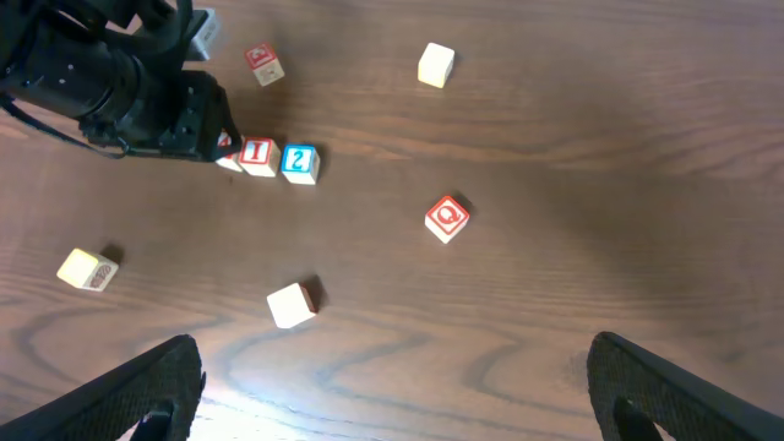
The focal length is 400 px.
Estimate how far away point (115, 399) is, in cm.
6.7
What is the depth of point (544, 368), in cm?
35.8
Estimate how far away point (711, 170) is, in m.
0.40
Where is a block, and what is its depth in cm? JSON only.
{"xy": [436, 61], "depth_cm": 42.1}
